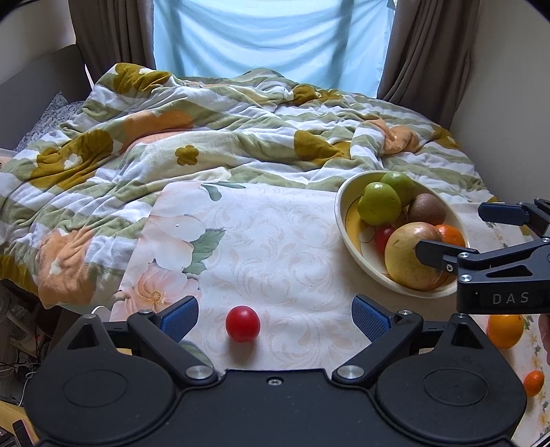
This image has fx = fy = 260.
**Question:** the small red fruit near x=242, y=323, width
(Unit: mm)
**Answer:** 30 mm

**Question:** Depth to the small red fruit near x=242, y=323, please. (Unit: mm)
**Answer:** 205 mm

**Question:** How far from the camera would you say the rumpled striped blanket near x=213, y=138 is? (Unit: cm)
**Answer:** 64.3 cm

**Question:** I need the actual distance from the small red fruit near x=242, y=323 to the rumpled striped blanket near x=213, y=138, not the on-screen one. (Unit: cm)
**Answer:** 57.5 cm

